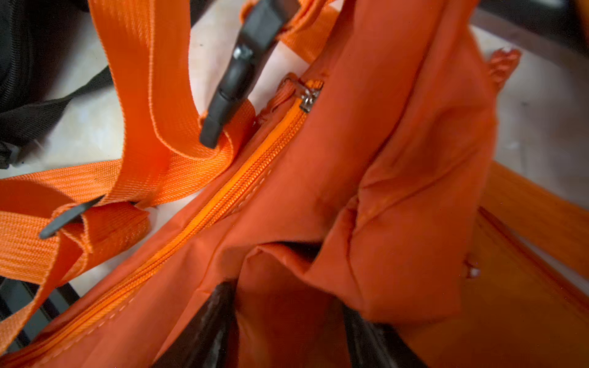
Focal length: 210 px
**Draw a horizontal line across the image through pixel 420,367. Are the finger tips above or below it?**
In the image, the finger tips are above pixel 420,367.

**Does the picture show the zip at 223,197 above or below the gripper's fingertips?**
In the picture, the zip at 223,197 is above the gripper's fingertips.

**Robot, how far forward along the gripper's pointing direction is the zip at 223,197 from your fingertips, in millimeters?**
About 39 mm.

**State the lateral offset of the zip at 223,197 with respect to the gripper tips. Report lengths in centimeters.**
For the zip at 223,197: 4 cm to the left.

